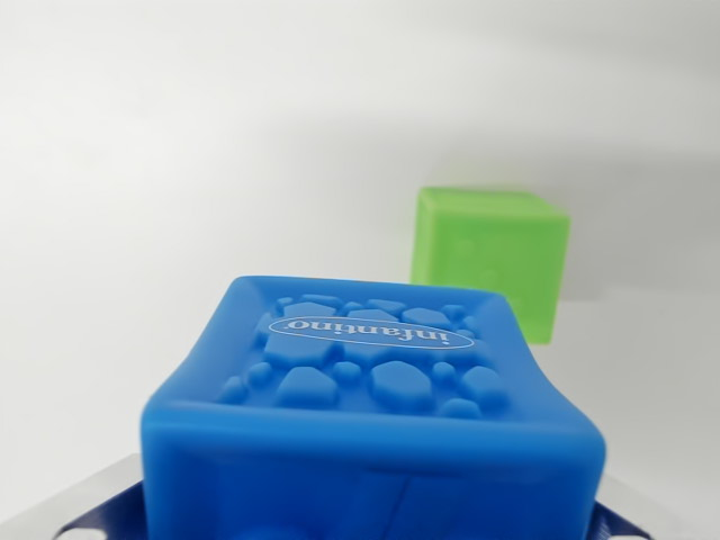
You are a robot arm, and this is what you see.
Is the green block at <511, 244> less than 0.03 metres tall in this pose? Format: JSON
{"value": false}

